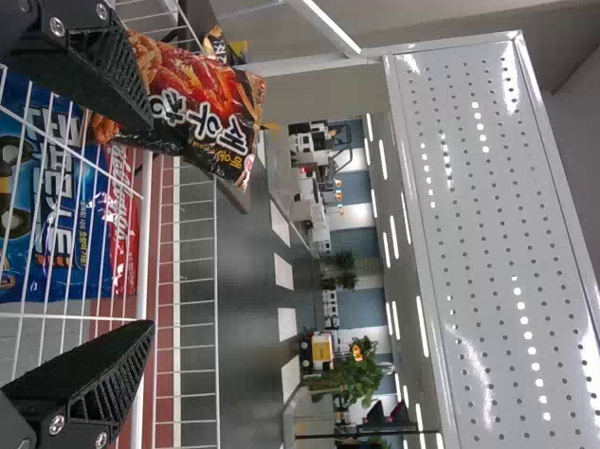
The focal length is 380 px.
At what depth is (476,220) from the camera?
0.45 metres

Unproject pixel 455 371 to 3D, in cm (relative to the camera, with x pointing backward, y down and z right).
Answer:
(-40.3, 16.1, 16.9)

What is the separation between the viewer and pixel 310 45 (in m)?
1.94

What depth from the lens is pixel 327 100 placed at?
2269 mm

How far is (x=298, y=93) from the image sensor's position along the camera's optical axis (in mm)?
2207

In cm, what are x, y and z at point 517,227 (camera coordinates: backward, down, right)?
(-43.7, 0.4, 25.7)

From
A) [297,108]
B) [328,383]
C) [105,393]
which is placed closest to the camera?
[105,393]

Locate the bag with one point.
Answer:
(199, 106)

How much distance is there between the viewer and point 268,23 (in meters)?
1.89

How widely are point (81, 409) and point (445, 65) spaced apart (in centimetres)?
54.8

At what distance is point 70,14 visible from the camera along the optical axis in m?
0.09

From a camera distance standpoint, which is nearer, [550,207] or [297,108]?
[550,207]

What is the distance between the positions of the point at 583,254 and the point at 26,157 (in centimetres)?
63.8

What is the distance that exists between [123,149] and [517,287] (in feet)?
1.68

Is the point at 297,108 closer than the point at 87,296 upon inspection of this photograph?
No

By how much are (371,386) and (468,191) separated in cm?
680.0

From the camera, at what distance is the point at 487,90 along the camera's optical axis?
48.8 cm

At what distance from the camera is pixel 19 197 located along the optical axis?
1.311ft
